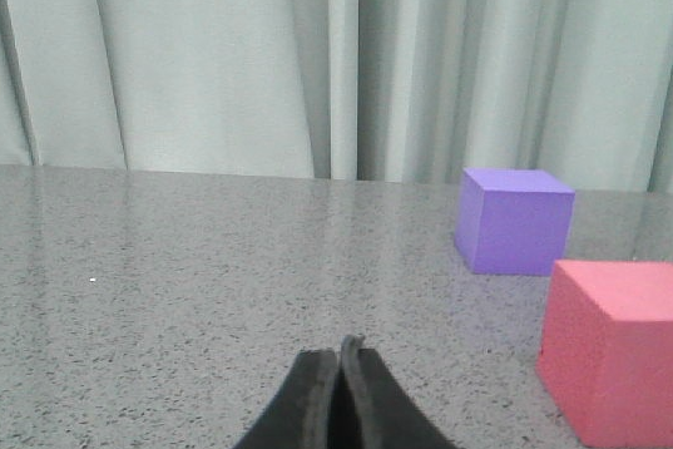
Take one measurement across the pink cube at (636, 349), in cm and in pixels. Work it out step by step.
True span ≈ 8.2 cm
Edges: (634, 446), (639, 262)
Span in the image = sqrt((639 - 634)^2 + (446 - 262)^2) = 184 px
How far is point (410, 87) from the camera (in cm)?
62.9
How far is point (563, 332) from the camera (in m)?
0.28
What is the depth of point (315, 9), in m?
0.61
